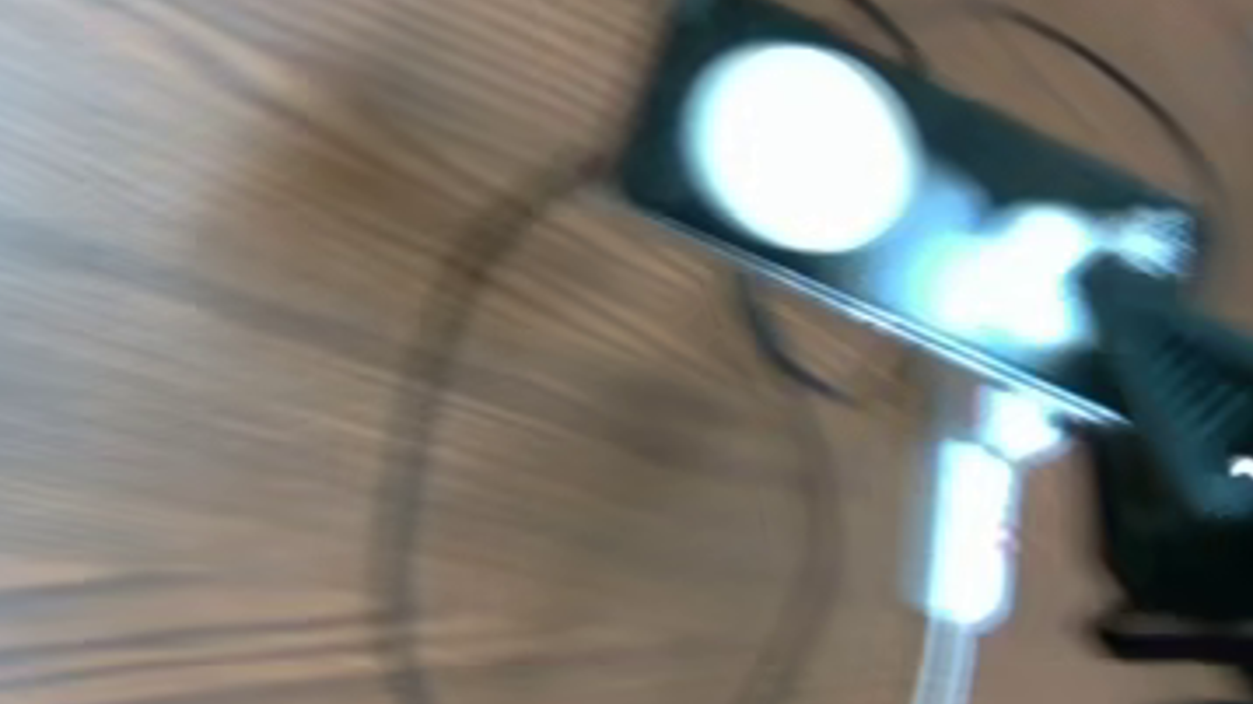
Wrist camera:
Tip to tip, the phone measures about 0.128 meters.
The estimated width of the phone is 0.064 meters.
